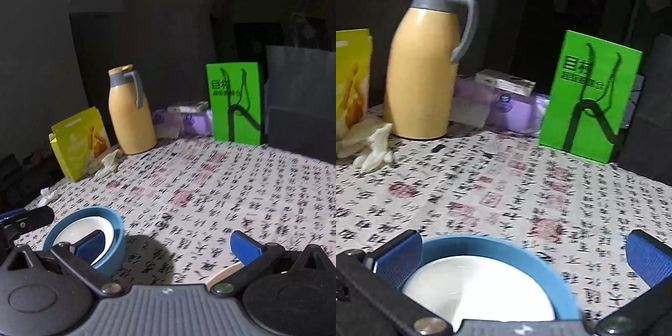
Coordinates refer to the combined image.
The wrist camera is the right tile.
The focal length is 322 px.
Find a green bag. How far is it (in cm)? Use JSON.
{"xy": [591, 96], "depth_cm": 71.0}
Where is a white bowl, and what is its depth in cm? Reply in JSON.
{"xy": [479, 290], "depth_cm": 26.5}
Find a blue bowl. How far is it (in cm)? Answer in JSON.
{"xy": [559, 282], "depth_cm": 25.4}
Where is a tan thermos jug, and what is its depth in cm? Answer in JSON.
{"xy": [426, 66], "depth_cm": 56.3}
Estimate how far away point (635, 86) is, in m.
0.735
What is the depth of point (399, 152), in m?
0.551
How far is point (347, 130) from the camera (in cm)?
50.0
